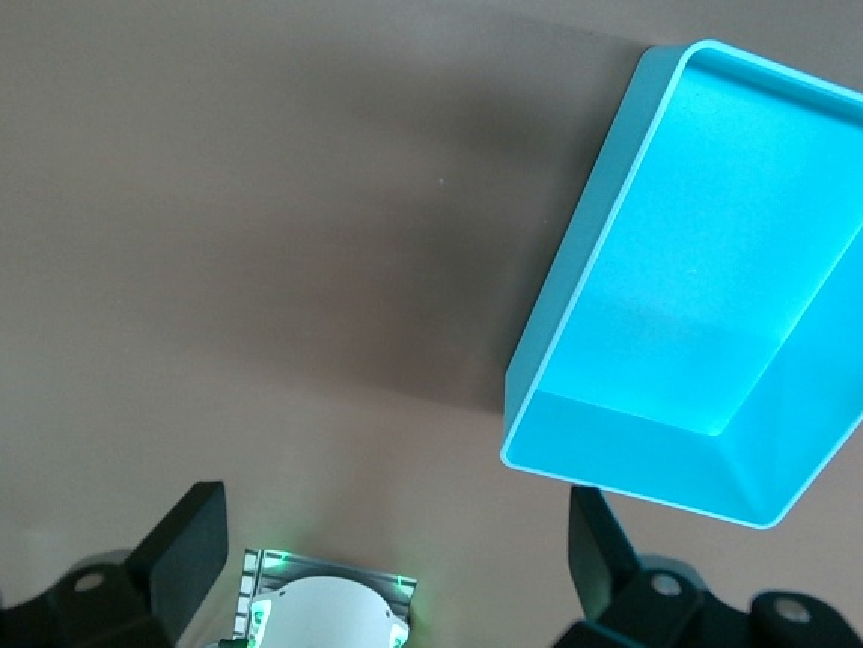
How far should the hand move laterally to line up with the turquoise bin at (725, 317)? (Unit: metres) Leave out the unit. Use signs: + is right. 0.256
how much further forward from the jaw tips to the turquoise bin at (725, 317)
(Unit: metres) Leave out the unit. 0.332
